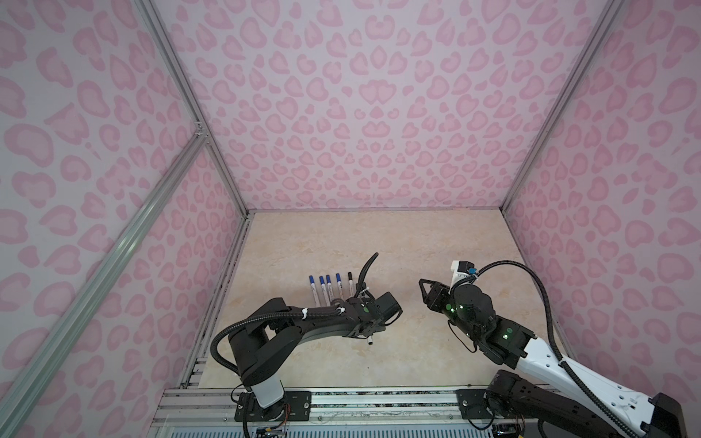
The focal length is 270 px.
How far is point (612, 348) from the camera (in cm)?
75.6
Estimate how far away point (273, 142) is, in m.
1.014
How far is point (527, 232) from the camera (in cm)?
112.8
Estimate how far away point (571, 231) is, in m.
0.896
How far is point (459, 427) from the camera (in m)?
0.716
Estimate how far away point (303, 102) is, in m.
0.909
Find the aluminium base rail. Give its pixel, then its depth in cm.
(388, 404), 76.2 cm
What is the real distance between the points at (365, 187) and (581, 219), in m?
0.757
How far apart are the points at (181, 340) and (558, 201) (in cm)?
132.8
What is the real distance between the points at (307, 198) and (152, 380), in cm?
80.3
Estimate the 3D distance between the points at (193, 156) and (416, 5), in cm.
77.4
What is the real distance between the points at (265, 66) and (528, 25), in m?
0.756
